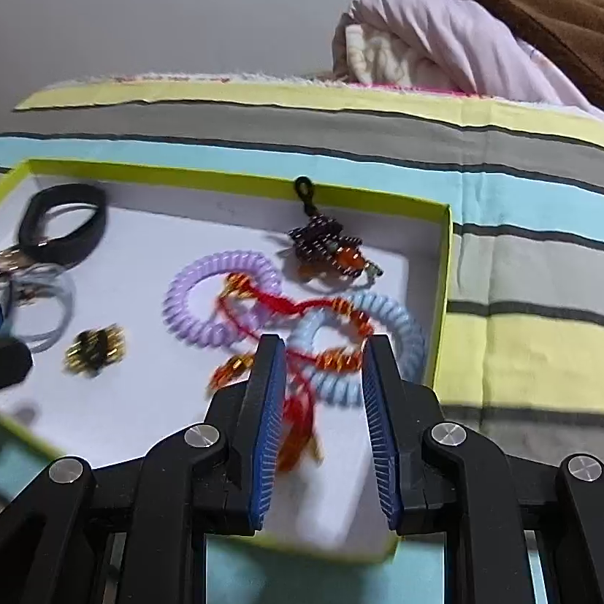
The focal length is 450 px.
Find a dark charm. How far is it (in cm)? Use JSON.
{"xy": [321, 242], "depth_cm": 20.2}
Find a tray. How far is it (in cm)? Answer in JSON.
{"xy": [167, 216], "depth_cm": 25.0}
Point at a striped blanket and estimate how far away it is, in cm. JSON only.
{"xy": [556, 358], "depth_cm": 16.5}
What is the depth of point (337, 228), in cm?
20.6
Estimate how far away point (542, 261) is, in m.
0.20
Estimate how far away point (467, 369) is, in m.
0.17
